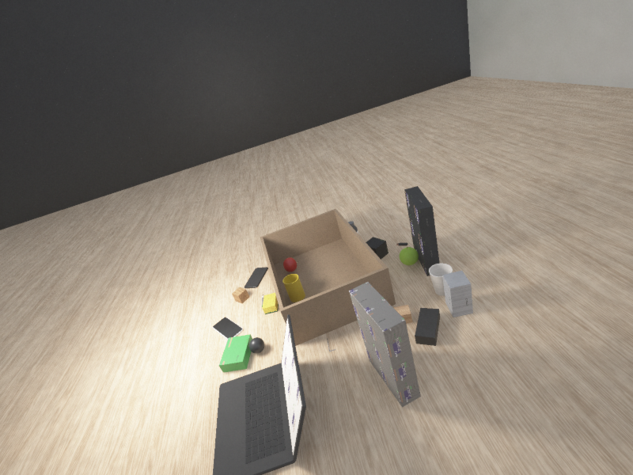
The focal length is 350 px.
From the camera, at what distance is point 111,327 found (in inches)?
66.41

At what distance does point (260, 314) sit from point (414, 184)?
1248mm

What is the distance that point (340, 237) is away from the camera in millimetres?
1795

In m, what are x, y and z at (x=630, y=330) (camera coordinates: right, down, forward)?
(0.866, 0.257, 0.957)

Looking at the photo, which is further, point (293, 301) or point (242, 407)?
point (293, 301)

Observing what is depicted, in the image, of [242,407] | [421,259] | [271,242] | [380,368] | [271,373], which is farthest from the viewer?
[271,242]

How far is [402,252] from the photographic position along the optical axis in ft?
4.738

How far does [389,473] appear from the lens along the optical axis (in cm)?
82.0

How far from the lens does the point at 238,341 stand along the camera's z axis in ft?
4.243

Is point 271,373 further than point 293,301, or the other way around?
point 293,301

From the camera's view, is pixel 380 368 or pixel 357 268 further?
pixel 357 268

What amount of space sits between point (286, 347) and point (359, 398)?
267 mm

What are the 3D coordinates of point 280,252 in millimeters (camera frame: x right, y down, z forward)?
(-181, 77, 1743)

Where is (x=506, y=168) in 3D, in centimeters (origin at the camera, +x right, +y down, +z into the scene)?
(107.6, -39.3, 197.0)

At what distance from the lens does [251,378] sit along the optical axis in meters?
1.165

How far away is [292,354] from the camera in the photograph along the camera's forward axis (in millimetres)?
976

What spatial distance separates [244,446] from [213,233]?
1.558 meters

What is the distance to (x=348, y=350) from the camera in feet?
3.831

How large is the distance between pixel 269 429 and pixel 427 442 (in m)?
0.430

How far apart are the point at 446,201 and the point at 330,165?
1.230 meters

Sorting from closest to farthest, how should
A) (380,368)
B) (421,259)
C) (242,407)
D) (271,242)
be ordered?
1. (380,368)
2. (242,407)
3. (421,259)
4. (271,242)

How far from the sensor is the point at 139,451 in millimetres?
1056

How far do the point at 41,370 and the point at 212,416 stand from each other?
1.005 meters
